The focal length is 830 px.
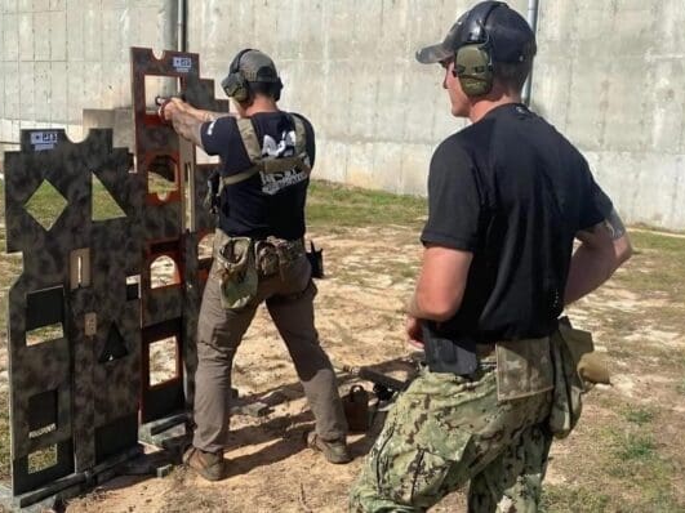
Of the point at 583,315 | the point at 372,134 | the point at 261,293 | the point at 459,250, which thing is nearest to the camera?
the point at 459,250

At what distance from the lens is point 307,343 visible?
4173 mm

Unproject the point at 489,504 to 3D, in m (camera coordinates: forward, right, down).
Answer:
(2.58, 0.46, 0.77)

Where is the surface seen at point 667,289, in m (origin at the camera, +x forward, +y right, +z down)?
(8.45, 3.28, 0.33)

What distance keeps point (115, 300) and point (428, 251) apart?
84.2 inches

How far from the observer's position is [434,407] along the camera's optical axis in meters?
2.41

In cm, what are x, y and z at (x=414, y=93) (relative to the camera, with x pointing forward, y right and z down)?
(1362, 118, -267)

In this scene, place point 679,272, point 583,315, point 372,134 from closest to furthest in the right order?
point 583,315
point 679,272
point 372,134

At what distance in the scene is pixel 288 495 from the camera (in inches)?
154

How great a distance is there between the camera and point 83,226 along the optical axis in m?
3.71

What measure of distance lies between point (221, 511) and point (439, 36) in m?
10.8

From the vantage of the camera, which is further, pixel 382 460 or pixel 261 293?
pixel 261 293

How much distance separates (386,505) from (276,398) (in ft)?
9.04

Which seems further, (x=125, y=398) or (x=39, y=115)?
(x=39, y=115)

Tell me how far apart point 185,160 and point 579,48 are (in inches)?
362

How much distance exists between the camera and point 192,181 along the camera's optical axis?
434cm

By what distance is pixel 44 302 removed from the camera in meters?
3.58

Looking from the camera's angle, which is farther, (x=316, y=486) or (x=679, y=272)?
(x=679, y=272)

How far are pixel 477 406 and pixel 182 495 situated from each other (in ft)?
6.45

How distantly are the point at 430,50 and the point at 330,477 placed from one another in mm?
2336

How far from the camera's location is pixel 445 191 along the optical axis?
2.21m

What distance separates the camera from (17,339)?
3472 millimetres

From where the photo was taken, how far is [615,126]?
11.9 metres
